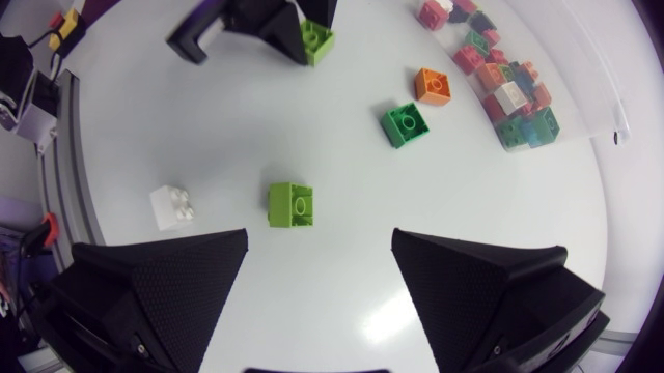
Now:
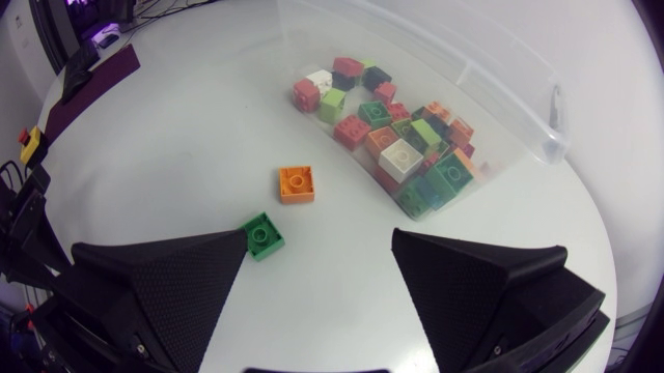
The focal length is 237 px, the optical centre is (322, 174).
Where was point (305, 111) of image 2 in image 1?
[429, 27]
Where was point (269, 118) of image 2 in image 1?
[394, 21]
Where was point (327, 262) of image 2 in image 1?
[448, 163]
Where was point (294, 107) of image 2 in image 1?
[415, 19]
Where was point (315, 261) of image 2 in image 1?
[440, 159]
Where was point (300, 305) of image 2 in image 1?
[425, 198]
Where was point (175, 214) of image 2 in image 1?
[298, 87]
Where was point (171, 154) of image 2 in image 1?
hidden
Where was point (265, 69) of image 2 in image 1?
out of view
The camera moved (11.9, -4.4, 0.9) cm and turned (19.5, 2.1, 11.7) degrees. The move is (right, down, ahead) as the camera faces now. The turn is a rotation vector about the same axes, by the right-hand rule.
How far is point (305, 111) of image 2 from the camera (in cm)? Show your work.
Same point in image 1: (429, 27)
Lens distortion: too large to triangulate
Estimated depth: about 29.4 cm
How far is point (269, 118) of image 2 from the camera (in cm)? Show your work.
Same point in image 1: (394, 21)
Lens distortion: too large to triangulate
Estimated depth: about 29.6 cm
